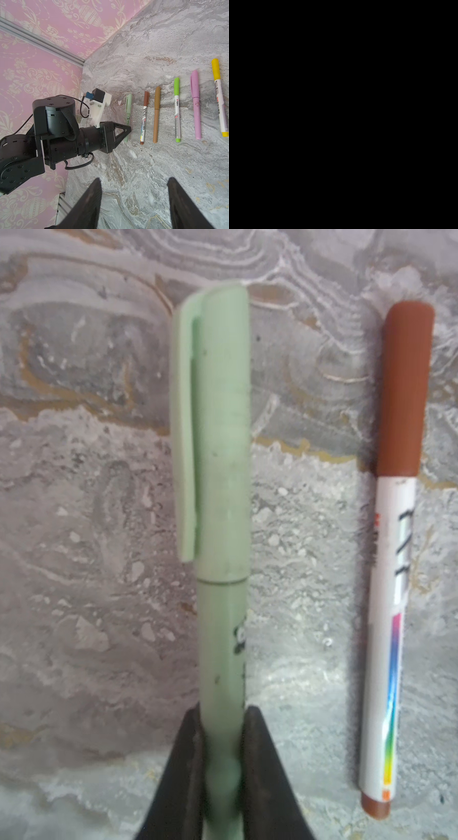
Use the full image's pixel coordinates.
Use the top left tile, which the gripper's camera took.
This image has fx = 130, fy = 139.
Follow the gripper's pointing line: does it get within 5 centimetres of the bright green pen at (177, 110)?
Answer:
no
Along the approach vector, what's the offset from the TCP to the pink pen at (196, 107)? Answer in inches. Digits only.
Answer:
6.9
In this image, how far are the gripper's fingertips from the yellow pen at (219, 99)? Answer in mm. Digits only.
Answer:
223
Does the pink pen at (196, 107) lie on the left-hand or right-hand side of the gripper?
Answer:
right
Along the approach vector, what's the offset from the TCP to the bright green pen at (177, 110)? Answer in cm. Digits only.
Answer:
19.7
